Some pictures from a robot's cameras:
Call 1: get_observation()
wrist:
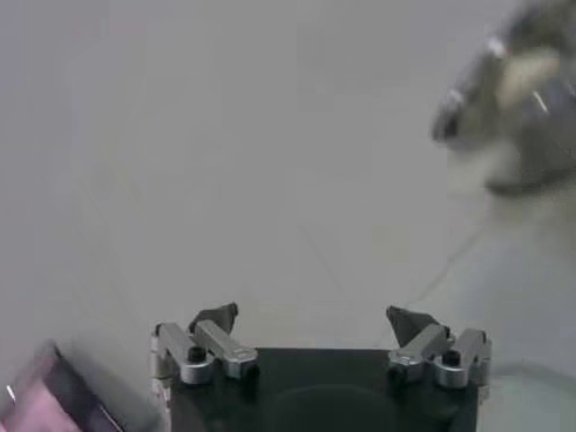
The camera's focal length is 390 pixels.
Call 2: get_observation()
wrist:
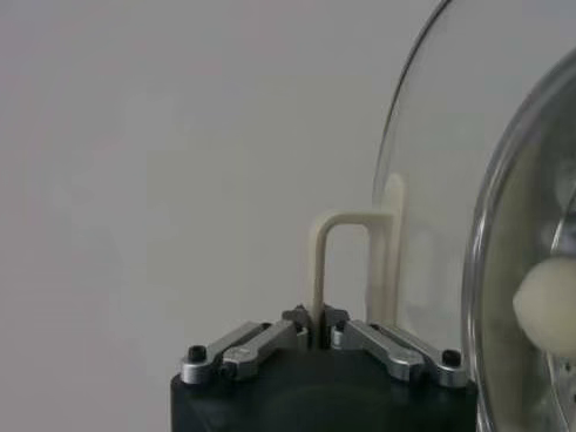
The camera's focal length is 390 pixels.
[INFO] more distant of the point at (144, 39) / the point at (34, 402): the point at (34, 402)
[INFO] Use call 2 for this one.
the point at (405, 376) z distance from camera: 14.6 centimeters
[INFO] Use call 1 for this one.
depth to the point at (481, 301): 35.5 centimeters
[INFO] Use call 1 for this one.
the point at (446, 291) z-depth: 37.7 centimeters
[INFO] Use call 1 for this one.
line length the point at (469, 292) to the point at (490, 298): 2.0 centimeters
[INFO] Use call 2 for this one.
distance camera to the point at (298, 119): 46.8 centimeters
